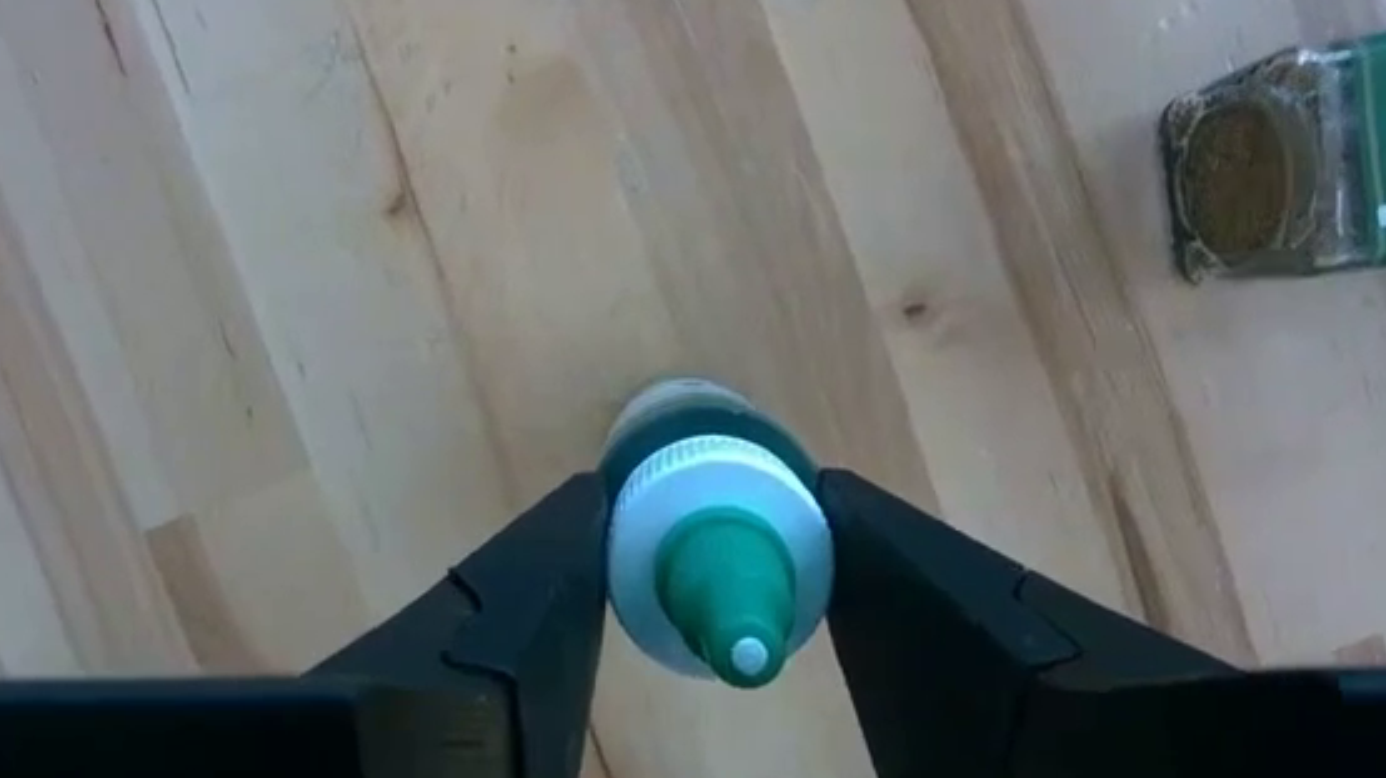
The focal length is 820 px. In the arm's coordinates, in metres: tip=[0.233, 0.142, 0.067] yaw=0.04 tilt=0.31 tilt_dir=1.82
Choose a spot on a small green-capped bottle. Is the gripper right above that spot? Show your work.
Small green-capped bottle: at (714, 556)
Going straight down, the gripper lands at: (727, 517)
Offset right in the image ≈ -0.002 m
Offset up in the image ≈ 0.001 m
Image right, in the arm's axes = (cos(yaw), sin(yaw)) = (cos(0.04), sin(0.04)) = (0.999, 0.040)
Image up, in the arm's axes = (-sin(yaw), cos(yaw)) = (-0.040, 0.999)
Move = offset right × image right + offset up × image up = -0.002 × (0.999, 0.040) + 0.001 × (-0.040, 0.999) = (-0.002, 0.001) m
Goal = tip + move = (0.233, 0.142) + (-0.002, 0.001) = (0.231, 0.143) m
Length of the move = √((-0.002)² + 0.001²) = 0.002 m
Lined up (within 0.02 m)? 0.002 < 0.02, so yes
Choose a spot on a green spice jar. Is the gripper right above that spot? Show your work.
Green spice jar: at (1269, 171)
Going straight down, the gripper lands at: (727, 517)
Offset right in the image ≈ 0.103 m
Offset up in the image ≈ 0.056 m
Image right, in the arm's axes = (cos(yaw), sin(yaw)) = (cos(0.04), sin(0.04)) = (0.999, 0.040)
Image up, in the arm's axes = (-sin(yaw), cos(yaw)) = (-0.040, 0.999)
Move = offset right × image right + offset up × image up = 0.103 × (0.999, 0.040) + 0.056 × (-0.040, 0.999) = (0.101, 0.060) m
Goal = tip + move = (0.233, 0.142) + (0.101, 0.060) = (0.334, 0.202) m
Length of the move = √(0.101² + 0.060²) = 0.117 m
Lined up (within 0.02 m)? 0.117 ≥ 0.02, so no
